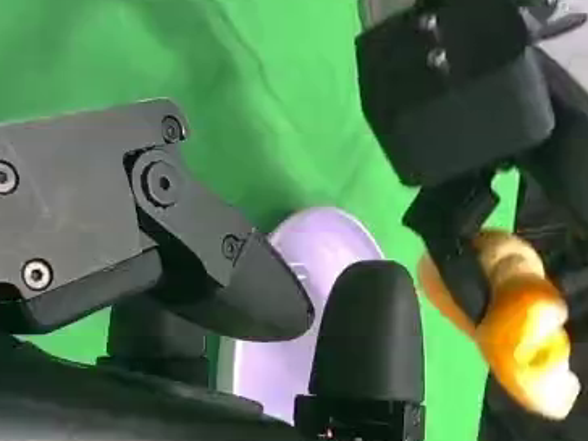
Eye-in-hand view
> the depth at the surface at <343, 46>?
44.2cm
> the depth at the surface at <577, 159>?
22.2cm
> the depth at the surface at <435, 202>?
25.5cm
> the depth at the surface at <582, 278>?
24.0cm
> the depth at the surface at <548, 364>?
23.4cm
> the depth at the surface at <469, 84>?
17.7cm
